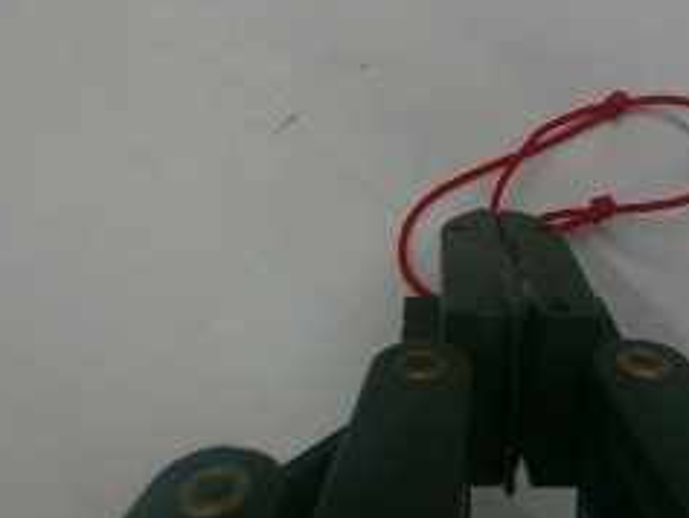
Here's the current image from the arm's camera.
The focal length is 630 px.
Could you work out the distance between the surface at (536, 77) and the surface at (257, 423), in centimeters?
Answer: 8.0 cm
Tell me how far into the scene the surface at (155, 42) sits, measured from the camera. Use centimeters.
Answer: 13.4 cm
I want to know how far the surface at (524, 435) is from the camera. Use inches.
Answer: 3.1 in
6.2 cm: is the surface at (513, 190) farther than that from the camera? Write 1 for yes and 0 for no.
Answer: 1
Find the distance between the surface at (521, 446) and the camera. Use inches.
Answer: 3.2 in
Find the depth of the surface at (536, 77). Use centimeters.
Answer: 11.5 cm
